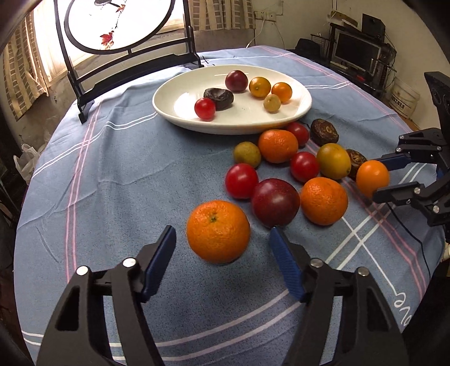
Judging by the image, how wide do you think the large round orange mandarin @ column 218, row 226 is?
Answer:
Measured across, the large round orange mandarin @ column 218, row 226 comes to 4.3 centimetres.
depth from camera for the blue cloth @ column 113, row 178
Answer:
Relative to the camera, the blue cloth @ column 113, row 178 sits at a depth of 17.5 centimetres.
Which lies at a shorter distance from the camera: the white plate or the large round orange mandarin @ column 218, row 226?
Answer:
Between the white plate and the large round orange mandarin @ column 218, row 226, the lens is nearest to the large round orange mandarin.
